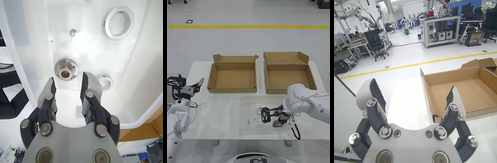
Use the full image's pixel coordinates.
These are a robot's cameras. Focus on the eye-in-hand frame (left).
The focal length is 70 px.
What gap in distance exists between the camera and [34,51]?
0.147 metres

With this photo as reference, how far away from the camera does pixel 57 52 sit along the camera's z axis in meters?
0.152

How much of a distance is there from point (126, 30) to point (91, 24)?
6.4cm

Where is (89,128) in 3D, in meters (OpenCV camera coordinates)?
(0.006, 0.038, 0.061)

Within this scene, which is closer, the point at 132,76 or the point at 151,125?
the point at 132,76

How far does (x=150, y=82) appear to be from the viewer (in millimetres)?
186

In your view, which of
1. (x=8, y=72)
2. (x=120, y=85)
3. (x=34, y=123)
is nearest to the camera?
(x=34, y=123)

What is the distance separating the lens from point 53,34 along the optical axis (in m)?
0.131

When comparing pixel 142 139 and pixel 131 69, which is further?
pixel 142 139

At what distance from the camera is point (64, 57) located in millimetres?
159

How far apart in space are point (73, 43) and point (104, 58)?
0.244ft

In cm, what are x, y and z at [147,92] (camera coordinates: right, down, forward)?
(16.5, 2.9, 19.1)

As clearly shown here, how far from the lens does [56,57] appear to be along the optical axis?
15.8cm

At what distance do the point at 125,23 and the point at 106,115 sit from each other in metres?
0.156

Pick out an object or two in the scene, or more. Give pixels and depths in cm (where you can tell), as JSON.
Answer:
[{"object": "small washer", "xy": [72, 32], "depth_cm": 13.2}, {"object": "white table", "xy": [87, 50], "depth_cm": 15.4}, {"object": "small shaft collar", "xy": [108, 82], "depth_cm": 20.8}, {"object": "flanged metal hub", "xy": [66, 69], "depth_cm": 15.6}, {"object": "large aluminium ring", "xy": [107, 24]}]

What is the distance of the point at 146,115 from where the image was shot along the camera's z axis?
0.138 meters

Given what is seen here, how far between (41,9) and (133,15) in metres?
0.151

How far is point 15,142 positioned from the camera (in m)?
2.570
